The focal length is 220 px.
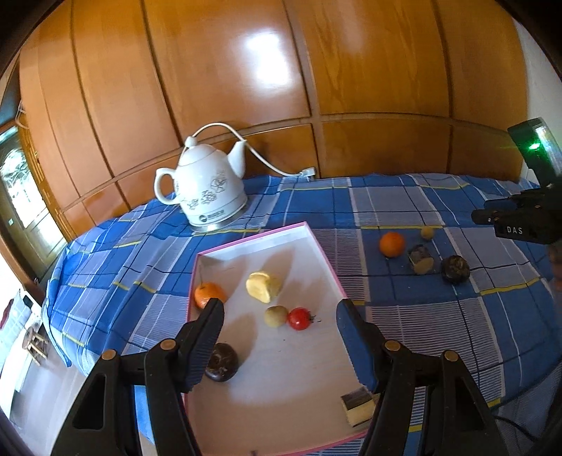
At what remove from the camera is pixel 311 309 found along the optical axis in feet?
0.828

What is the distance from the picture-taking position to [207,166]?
39.1cm

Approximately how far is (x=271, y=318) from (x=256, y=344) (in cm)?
3.7

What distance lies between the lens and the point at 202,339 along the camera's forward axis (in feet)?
0.270

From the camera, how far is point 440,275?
0.247m

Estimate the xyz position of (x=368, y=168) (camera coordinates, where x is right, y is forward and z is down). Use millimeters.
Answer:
(239, 521, -206)

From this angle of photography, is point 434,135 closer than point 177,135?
Yes

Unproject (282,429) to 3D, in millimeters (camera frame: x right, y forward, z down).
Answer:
(3, 149, 176)

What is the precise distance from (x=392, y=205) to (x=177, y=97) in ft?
2.011

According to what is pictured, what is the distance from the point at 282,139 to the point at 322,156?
0.114 meters

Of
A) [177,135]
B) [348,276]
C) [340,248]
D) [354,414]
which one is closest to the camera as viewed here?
[354,414]

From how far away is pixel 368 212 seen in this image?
1.278ft

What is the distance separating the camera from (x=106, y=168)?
61.6cm

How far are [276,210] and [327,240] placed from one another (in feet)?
0.472

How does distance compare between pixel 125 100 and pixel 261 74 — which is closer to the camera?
pixel 261 74

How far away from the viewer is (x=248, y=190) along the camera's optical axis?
56.6 cm

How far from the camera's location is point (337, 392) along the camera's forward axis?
0.169m
